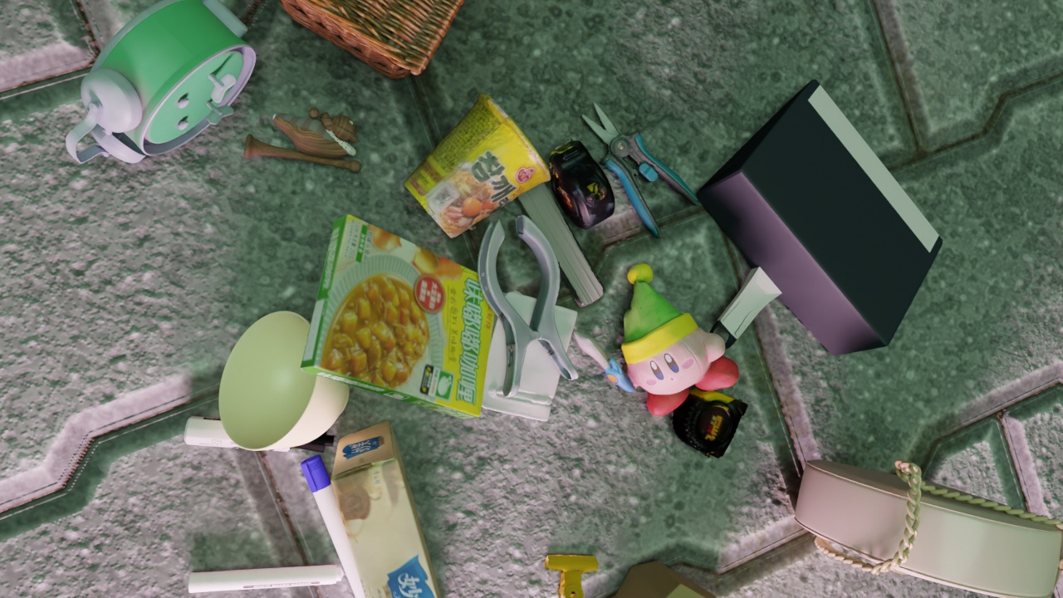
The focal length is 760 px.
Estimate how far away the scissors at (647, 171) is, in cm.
75.7
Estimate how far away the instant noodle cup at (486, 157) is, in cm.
68.9
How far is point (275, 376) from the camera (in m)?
0.624
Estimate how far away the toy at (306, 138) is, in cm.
68.0
